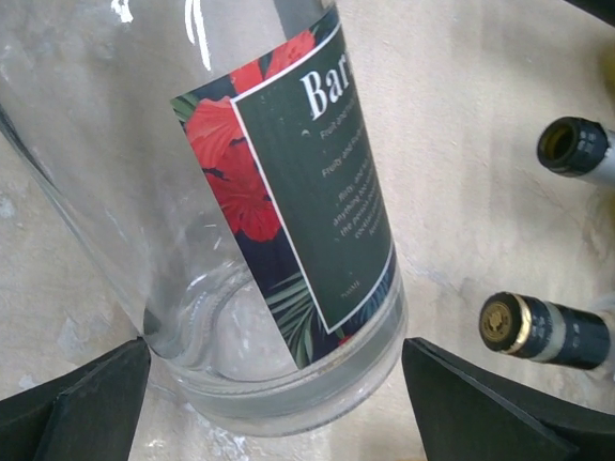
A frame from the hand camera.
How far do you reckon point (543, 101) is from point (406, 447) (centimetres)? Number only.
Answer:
22.3
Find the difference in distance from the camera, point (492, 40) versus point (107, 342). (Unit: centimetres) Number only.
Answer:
9.0
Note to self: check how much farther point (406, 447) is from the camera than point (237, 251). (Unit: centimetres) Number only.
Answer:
13.9
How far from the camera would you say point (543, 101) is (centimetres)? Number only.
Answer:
29.6
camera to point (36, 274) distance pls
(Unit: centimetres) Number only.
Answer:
18.6
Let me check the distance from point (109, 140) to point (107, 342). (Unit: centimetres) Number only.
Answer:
12.7
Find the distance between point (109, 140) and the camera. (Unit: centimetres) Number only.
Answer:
9.7
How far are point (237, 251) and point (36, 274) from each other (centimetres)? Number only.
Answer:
12.6
